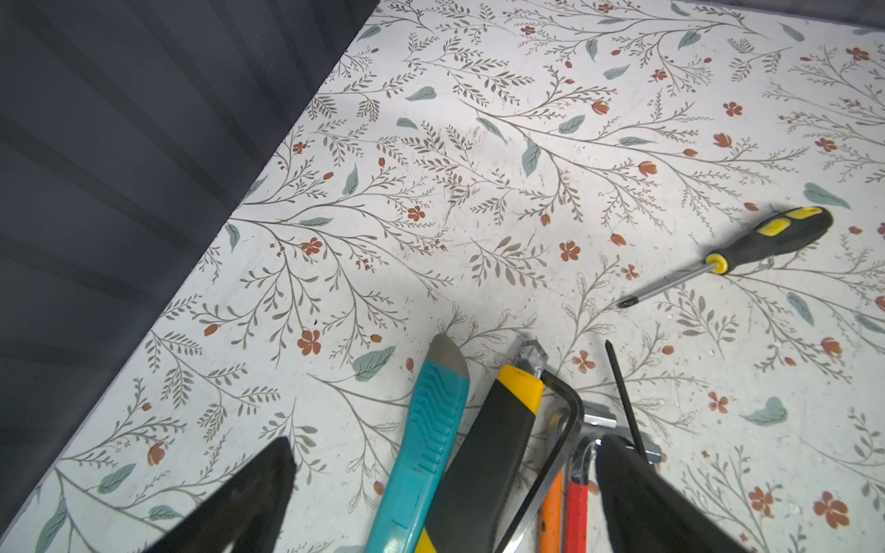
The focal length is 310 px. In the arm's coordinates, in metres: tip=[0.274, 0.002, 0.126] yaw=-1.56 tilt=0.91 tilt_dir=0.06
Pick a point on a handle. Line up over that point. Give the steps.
Handle: at (480, 475)
Going straight down, the gripper lands at: (452, 444)
Error right in the picture ≈ 0.016 m
Error up in the picture ≈ -0.015 m
Picture right, in the arm's axes = (cos(yaw), sin(yaw)) = (cos(-1.56), sin(-1.56)) = (0.011, -1.000)
Picture up, in the arm's axes = (-sin(yaw), cos(yaw)) = (1.000, 0.011)
Move = error right × picture right + error up × picture up = 0.016 × (0.011, -1.000) + (-0.015) × (1.000, 0.011) = (-0.015, -0.016) m
New position = tip + move = (0.274, 0.002) + (-0.015, -0.016) = (0.259, -0.014) m
Distance to move = √((-0.015)² + (-0.016)²) = 0.022 m
Lined up already (within 0.02 m)? 0.022 ≥ 0.02, so no
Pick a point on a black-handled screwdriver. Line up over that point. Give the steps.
Black-handled screwdriver: at (788, 231)
Going straight down, the gripper lands at: (452, 444)
Error right in the picture ≈ 0.236 m
Error up in the picture ≈ 0.120 m
Picture right, in the arm's axes = (cos(yaw), sin(yaw)) = (cos(-1.56), sin(-1.56)) = (0.011, -1.000)
Picture up, in the arm's axes = (-sin(yaw), cos(yaw)) = (1.000, 0.011)
Move = error right × picture right + error up × picture up = 0.236 × (0.011, -1.000) + 0.120 × (1.000, 0.011) = (0.123, -0.235) m
New position = tip + move = (0.274, 0.002) + (0.123, -0.235) = (0.397, -0.233) m
Distance to move = √(0.123² + (-0.235)²) = 0.265 m
Lined up already (within 0.02 m)? 0.265 ≥ 0.02, so no
